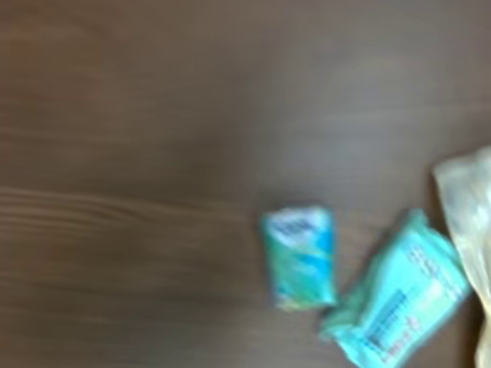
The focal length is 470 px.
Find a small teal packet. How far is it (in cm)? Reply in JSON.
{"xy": [395, 308], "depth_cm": 35.6}
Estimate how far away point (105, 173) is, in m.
0.353
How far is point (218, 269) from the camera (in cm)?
36.9
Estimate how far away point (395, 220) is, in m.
0.370
